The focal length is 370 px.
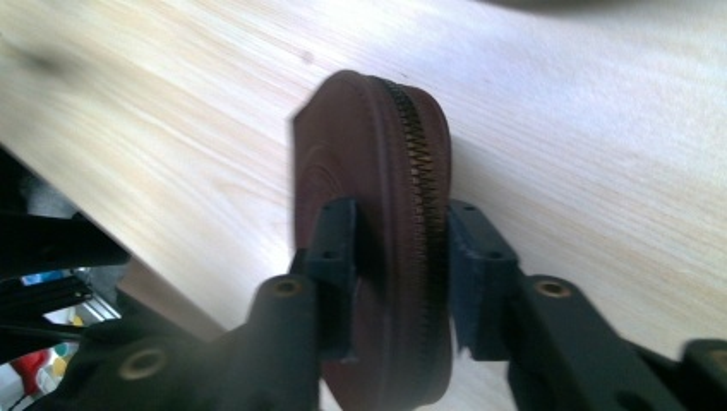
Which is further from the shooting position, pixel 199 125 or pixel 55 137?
pixel 55 137

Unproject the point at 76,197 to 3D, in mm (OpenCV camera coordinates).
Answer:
(-197, -5, 254)

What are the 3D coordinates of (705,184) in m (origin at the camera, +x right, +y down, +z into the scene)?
(0.110, -0.007, 0.119)

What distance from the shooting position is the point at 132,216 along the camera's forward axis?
23.1 centimetres

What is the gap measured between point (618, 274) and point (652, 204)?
27 mm

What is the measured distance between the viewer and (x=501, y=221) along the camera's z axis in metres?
0.14

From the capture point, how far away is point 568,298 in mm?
65

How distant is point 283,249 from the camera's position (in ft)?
0.61

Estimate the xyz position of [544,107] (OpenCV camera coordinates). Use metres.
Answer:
(0.066, -0.036, 0.135)

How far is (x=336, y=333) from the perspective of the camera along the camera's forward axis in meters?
0.08

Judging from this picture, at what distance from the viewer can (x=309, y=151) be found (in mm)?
161

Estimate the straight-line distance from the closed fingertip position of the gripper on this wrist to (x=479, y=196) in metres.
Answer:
0.05

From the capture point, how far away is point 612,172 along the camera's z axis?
12.8 centimetres

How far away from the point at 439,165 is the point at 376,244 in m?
0.03

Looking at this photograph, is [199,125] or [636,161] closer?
[636,161]

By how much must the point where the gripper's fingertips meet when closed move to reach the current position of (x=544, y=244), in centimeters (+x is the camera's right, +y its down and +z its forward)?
(5.9, 0.8, 2.7)

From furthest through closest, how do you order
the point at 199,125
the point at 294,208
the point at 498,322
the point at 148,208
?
the point at 148,208
the point at 199,125
the point at 294,208
the point at 498,322

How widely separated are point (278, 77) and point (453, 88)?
0.08m

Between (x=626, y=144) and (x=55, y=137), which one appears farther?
(x=55, y=137)

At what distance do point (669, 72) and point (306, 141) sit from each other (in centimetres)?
13.3

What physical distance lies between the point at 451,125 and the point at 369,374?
9.7 centimetres

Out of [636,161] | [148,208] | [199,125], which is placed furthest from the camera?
[148,208]

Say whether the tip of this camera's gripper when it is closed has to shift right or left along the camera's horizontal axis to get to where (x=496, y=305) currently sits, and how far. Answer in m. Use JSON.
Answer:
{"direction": "right", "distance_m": 0.018}

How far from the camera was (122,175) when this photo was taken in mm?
232

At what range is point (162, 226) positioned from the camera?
0.22m

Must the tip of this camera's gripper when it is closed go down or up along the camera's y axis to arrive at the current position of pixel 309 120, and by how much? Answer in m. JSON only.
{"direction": "up", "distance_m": 0.043}

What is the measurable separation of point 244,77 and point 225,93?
0.01m
